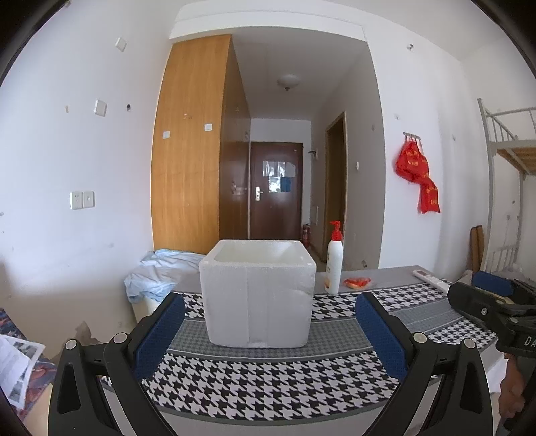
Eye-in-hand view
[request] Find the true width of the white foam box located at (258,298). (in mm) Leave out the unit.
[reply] 176
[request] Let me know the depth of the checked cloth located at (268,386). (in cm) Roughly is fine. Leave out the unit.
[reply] 24
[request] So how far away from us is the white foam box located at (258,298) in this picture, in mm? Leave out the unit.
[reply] 306
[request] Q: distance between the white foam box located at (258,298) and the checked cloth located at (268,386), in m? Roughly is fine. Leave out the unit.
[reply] 0.14
